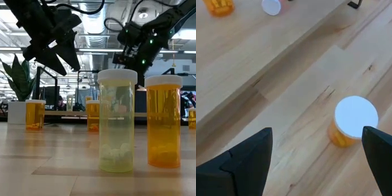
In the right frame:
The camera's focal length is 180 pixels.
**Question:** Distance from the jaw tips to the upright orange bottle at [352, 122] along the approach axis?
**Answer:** Approximately 7.0cm.

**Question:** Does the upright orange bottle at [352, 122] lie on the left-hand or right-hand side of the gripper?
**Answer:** Hmm, right.

